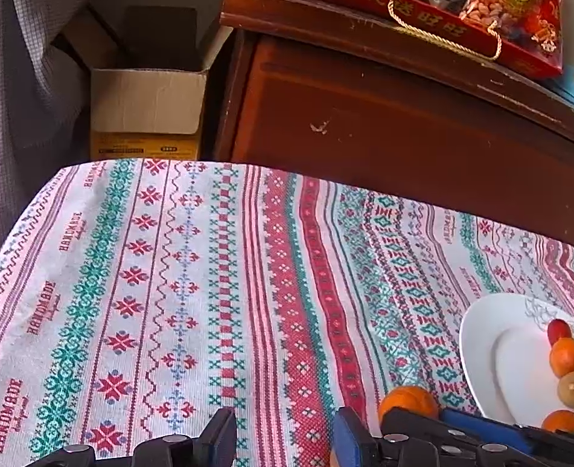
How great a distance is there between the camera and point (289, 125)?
0.361 m

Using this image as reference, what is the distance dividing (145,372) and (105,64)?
0.417 metres

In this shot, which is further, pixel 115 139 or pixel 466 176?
pixel 115 139

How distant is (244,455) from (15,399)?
113 mm

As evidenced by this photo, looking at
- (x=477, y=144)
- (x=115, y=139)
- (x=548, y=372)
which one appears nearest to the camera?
(x=548, y=372)

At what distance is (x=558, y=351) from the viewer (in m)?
0.278

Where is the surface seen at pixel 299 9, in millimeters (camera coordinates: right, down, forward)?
(8, -162, 297)

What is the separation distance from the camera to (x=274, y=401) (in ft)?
0.713

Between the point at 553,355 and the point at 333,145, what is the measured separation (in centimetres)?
24.1

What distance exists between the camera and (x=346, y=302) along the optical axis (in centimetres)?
29.2

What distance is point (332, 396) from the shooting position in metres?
0.227

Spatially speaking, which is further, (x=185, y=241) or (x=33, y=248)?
(x=185, y=241)

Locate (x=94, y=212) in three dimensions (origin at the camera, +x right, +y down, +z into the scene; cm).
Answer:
(-13.7, -1.9, 30.3)

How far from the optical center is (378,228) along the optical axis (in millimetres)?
384

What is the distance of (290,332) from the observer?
257 mm

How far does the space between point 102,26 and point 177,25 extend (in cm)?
12.1

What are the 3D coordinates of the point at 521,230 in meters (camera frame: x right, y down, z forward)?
(0.249, -0.011, 0.438)

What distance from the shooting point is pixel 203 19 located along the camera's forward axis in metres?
0.670

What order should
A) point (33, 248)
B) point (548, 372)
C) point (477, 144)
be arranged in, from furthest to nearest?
point (477, 144) → point (548, 372) → point (33, 248)

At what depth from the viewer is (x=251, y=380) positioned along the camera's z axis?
0.222m

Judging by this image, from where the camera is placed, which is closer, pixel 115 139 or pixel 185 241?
pixel 185 241

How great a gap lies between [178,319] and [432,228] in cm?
25.6

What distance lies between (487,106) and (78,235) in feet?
1.122
